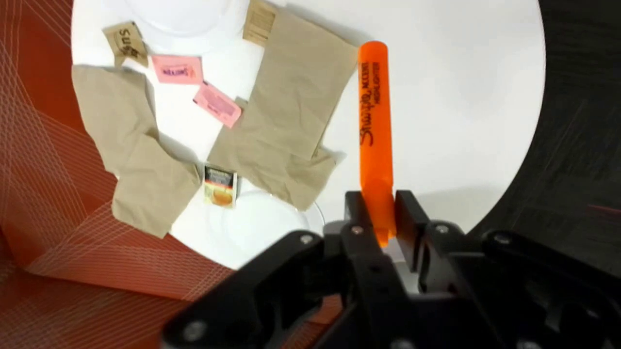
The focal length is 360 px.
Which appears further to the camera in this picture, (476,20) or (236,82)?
(236,82)

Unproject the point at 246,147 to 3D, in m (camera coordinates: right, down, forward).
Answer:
(-0.093, -0.040, 0.492)

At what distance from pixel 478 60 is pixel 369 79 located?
294mm

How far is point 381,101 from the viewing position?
18.3 centimetres

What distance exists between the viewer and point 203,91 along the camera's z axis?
18.18 inches

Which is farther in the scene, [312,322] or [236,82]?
[312,322]

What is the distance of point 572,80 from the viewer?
1098mm

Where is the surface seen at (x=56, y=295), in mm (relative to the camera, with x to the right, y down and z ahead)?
(-764, 355, 1057)

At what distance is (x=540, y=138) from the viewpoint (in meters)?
1.20

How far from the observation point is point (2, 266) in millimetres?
1015

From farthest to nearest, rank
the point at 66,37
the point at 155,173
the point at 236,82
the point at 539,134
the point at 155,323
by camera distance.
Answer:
the point at 539,134 > the point at 155,323 > the point at 66,37 > the point at 155,173 > the point at 236,82

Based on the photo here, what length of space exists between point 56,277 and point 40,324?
15.3 cm

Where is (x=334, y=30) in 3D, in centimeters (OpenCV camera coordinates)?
(2.4, -16.9, 41.4)

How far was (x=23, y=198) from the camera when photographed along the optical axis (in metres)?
0.94

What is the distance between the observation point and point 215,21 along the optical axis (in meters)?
0.42

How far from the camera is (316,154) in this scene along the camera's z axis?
0.49 metres

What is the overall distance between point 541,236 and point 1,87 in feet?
5.75

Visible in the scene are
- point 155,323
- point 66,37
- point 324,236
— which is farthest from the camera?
point 155,323

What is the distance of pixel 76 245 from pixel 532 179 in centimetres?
150.1

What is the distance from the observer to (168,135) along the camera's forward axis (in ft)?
1.65

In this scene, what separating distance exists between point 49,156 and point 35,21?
0.32m

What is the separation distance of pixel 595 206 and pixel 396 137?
4.147 ft

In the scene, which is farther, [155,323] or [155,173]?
[155,323]
